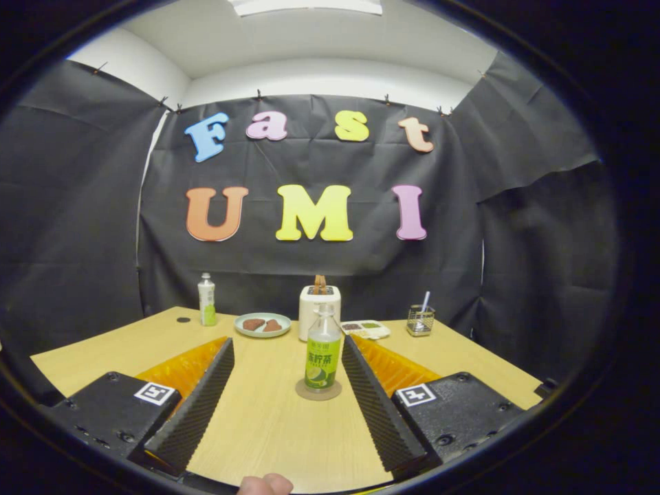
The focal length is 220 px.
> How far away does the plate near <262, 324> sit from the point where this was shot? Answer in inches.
28.5 in
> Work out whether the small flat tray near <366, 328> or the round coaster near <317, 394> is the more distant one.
The small flat tray
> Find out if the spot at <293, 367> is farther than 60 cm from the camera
No
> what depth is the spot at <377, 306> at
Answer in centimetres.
94.5 cm
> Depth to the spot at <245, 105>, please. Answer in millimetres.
970 mm
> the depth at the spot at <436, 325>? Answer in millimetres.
756 mm
